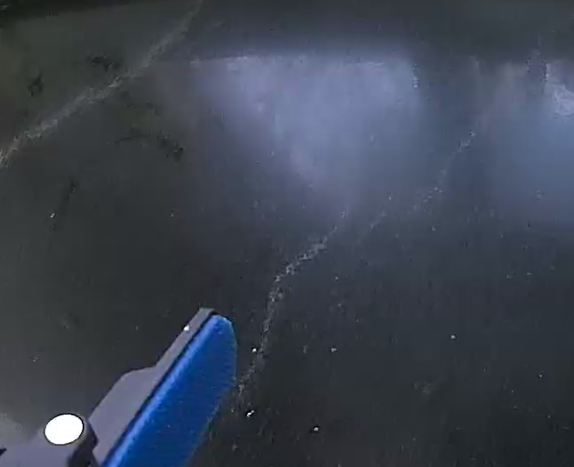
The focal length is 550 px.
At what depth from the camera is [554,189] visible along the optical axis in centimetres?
29.4

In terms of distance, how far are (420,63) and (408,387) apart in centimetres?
22.1

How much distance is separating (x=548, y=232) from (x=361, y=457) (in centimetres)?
16.9

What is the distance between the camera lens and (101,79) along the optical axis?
50.5cm

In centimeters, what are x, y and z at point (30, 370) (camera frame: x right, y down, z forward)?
(-22.0, 11.5, 41.1)

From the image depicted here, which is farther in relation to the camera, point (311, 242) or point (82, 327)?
point (82, 327)

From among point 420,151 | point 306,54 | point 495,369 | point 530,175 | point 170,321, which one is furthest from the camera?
point 306,54

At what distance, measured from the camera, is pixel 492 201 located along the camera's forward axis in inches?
12.12

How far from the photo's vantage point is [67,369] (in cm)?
39.5

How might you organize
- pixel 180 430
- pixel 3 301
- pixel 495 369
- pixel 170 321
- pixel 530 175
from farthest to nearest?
pixel 3 301, pixel 170 321, pixel 530 175, pixel 495 369, pixel 180 430

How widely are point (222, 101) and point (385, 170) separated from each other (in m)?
0.153

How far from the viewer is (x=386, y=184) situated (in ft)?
1.117

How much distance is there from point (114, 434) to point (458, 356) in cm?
23.7

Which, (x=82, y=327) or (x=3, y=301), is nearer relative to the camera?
(x=82, y=327)

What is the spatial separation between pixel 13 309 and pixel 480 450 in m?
0.391

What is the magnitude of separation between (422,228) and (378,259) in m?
0.032

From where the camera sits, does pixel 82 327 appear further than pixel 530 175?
Yes

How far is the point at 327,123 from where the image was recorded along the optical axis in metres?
0.376

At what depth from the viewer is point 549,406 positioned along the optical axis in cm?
25.6

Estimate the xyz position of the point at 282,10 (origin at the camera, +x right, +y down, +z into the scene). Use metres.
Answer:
(-0.011, -0.187, 0.441)

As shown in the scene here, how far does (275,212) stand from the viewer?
367 millimetres

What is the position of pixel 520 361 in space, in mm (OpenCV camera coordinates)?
(121, 72, 271)

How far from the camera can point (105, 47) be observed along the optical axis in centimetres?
52.5
